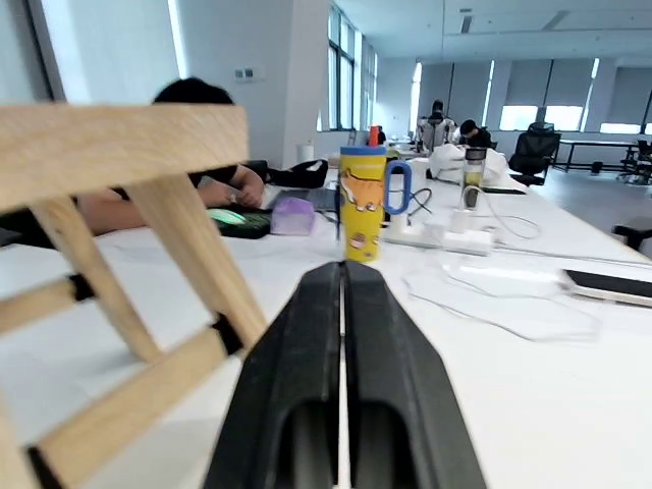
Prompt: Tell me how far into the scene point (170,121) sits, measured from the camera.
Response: 11.4cm

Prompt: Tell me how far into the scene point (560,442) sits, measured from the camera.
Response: 24.3cm

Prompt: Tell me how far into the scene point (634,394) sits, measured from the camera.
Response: 28.7cm

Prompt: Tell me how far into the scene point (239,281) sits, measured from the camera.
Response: 16.4cm

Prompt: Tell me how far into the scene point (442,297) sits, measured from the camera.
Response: 46.6cm

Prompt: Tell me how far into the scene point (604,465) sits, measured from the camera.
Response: 22.4cm

